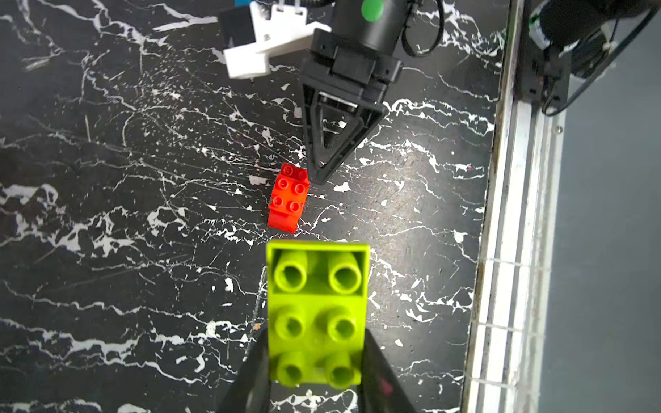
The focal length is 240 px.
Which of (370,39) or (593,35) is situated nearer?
(370,39)

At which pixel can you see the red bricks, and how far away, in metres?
[289, 197], 0.239 metres

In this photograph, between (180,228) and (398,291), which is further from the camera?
(398,291)

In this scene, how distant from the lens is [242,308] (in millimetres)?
263

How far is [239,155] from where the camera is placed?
10.78 inches

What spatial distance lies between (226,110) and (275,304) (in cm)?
25.9

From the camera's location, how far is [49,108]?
242 millimetres

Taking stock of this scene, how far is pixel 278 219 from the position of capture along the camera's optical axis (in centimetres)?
25.5

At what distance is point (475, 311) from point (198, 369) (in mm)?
328

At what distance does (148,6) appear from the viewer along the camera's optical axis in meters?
0.268

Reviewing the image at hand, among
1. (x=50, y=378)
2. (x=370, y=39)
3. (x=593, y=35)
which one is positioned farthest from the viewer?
(x=593, y=35)

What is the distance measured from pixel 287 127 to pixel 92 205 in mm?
225

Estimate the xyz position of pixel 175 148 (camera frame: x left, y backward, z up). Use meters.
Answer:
(0.174, -0.262, 0.061)

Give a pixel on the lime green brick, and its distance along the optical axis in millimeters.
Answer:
(316, 312), 81 millimeters

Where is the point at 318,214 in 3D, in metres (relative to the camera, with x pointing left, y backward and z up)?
(0.015, -0.285, -0.009)

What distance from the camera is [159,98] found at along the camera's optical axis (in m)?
0.263

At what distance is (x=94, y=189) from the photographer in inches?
9.63

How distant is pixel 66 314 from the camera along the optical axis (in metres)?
0.232

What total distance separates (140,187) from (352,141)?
0.234 m
